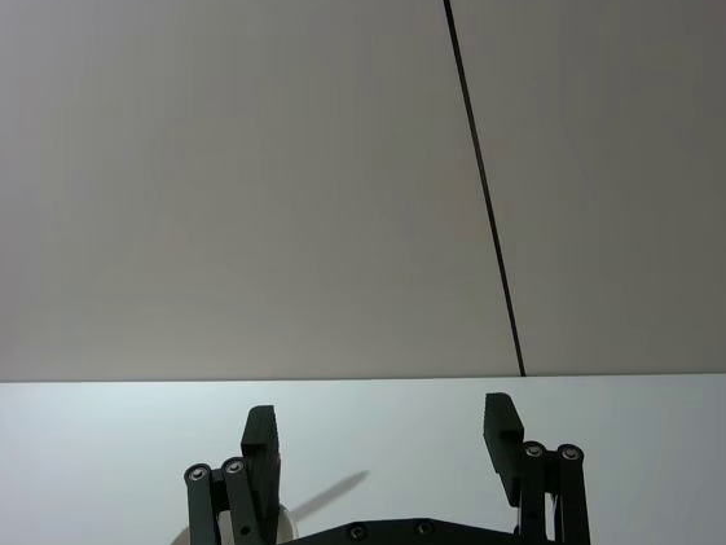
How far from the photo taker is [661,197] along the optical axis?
36.3 centimetres

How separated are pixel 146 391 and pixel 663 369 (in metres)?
0.610

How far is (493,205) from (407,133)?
0.299ft

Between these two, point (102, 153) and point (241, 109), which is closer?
point (241, 109)

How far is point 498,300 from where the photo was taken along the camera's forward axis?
0.464m

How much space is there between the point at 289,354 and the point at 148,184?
0.241 metres

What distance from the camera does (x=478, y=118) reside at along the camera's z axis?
1.239 ft

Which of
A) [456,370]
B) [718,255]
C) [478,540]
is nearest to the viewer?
[478,540]

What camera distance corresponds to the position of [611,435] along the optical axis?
41.9 centimetres

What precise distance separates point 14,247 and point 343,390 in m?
0.457

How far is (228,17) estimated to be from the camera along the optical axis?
39.8 centimetres

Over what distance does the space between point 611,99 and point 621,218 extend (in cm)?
9.2

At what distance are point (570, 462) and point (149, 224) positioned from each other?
0.514 meters

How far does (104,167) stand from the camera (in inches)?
20.70

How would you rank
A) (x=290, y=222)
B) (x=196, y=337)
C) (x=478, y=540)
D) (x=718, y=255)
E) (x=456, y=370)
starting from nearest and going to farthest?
(x=478, y=540)
(x=718, y=255)
(x=290, y=222)
(x=456, y=370)
(x=196, y=337)

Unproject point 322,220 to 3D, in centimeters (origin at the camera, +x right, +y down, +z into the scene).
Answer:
(-3.7, -4.8, 47.7)

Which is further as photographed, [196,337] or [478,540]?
[196,337]

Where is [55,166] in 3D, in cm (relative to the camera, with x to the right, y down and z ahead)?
(-33.2, -11.5, 54.6)

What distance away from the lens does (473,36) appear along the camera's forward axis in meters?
0.346

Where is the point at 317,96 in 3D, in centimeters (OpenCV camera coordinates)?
(-3.7, -14.3, 41.0)

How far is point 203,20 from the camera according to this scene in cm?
40.5

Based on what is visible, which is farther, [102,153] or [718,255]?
[102,153]

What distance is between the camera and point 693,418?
0.407 metres
